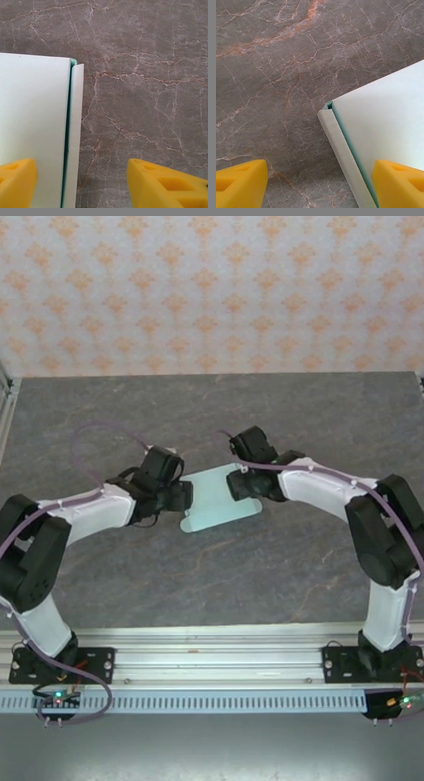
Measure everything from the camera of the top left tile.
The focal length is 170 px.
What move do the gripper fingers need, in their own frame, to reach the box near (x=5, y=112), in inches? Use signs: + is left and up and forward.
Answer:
+1.8, +0.9, +0.7
